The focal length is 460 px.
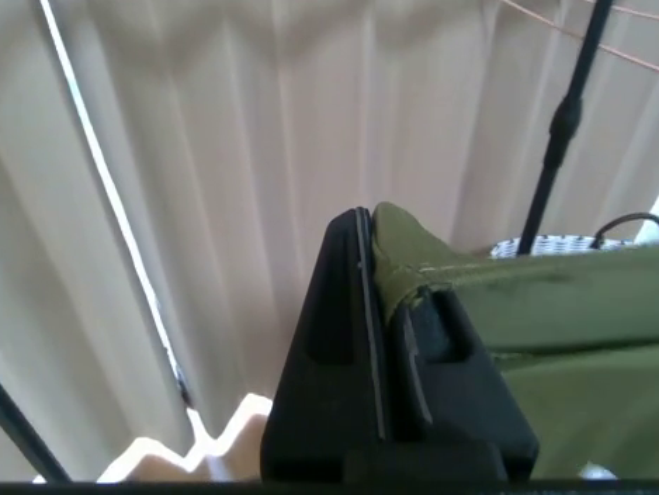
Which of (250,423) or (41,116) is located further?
(250,423)

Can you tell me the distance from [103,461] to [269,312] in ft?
1.607

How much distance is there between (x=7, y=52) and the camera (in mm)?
499

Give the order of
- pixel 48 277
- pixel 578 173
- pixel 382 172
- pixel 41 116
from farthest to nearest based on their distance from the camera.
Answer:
pixel 578 173, pixel 382 172, pixel 48 277, pixel 41 116

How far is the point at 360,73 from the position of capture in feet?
2.174

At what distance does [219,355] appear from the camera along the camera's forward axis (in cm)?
91.4

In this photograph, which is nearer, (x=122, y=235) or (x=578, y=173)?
(x=122, y=235)

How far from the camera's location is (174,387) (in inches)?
36.84

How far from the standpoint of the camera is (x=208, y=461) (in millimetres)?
1085

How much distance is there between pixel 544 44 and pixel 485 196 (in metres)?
0.287

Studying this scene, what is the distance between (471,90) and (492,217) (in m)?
0.296

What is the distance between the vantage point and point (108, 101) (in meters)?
0.558

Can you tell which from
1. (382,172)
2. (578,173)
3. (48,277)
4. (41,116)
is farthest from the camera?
(578,173)

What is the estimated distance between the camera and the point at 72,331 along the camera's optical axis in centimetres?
73.1

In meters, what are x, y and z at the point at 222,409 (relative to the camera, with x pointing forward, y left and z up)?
(1.016, 0.238, -0.358)

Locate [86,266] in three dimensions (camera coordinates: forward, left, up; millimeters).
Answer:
(686, 364, -28)

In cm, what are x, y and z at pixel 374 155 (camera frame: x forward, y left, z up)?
(75.7, -7.3, 15.4)

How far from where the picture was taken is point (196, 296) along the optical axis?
0.799 m

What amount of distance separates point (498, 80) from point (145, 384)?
0.843 meters

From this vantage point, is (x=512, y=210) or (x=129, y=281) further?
(x=512, y=210)

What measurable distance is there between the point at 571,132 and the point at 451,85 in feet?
0.738

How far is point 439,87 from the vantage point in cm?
72.4

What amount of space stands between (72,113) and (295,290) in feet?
1.596
